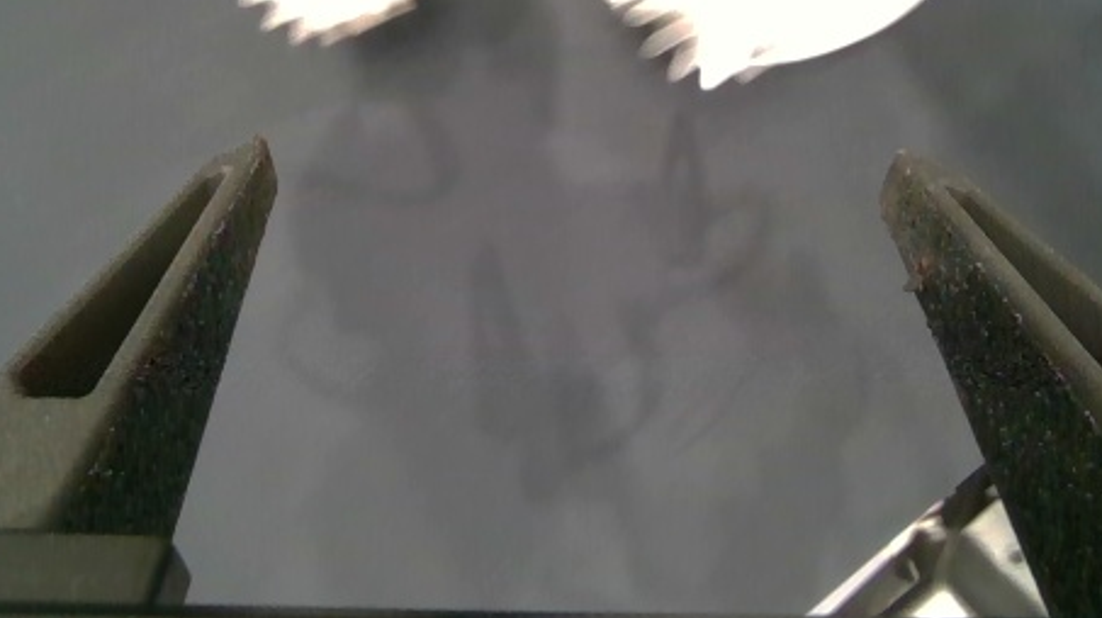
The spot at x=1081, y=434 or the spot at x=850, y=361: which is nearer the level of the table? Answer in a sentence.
The spot at x=850, y=361 is lower.
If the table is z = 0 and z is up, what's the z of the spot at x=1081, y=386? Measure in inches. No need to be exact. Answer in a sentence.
It's 7 in up.
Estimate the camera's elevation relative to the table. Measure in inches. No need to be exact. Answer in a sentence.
The camera is at 10 in.
